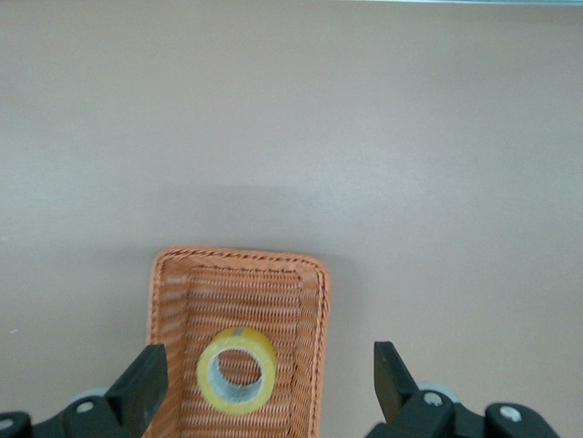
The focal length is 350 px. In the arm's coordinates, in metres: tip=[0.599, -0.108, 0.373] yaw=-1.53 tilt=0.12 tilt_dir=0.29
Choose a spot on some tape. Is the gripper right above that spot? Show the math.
Tape: pixel (233, 399)
Going straight down, the gripper lands at: (290, 264)
Error right in the picture ≈ -0.086 m
Error up in the picture ≈ -0.198 m
Picture right, in the arm's axes = (cos(yaw), sin(yaw)) = (cos(-1.53), sin(-1.53)) = (0.041, -0.999)
Picture up, in the arm's axes = (-sin(yaw), cos(yaw)) = (0.999, 0.041)
Move = error right * picture right + error up * picture up = -0.086 * (0.041, -0.999) + (-0.198) * (0.999, 0.041) = (-0.201, 0.078) m
New position = tip + move = (0.599, -0.108) + (-0.201, 0.078) = (0.398, -0.030) m
Length of the move = sqrt((-0.201)^2 + 0.078^2) = 0.216 m
Lined up (within 0.02 m)? 0.216 >= 0.02, so no
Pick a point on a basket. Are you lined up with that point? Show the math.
Basket: pixel (207, 291)
Going straight down, the gripper lands at: (290, 264)
Error right in the picture ≈ -0.129 m
Error up in the picture ≈ -0.048 m
Picture right, in the arm's axes = (cos(yaw), sin(yaw)) = (cos(-1.53), sin(-1.53)) = (0.041, -0.999)
Picture up, in the arm's axes = (-sin(yaw), cos(yaw)) = (0.999, 0.041)
Move = error right * picture right + error up * picture up = -0.129 * (0.041, -0.999) + (-0.048) * (0.999, 0.041) = (-0.053, 0.127) m
New position = tip + move = (0.599, -0.108) + (-0.053, 0.127) = (0.546, 0.019) m
Length of the move = sqrt((-0.053)^2 + 0.127^2) = 0.138 m
Lined up (within 0.02 m)? 0.138 >= 0.02, so no
